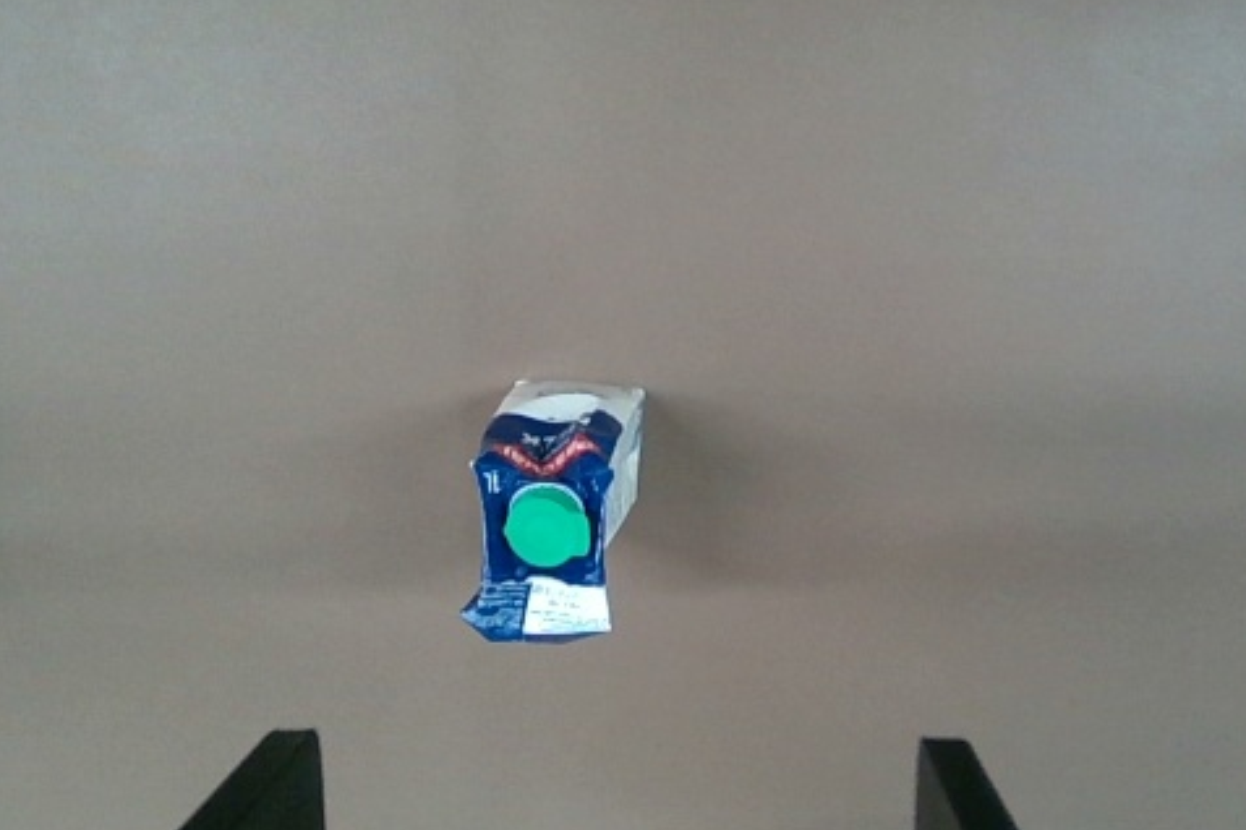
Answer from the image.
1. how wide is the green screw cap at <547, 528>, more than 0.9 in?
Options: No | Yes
Yes
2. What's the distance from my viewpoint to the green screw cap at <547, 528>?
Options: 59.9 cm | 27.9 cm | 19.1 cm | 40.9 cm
40.9 cm
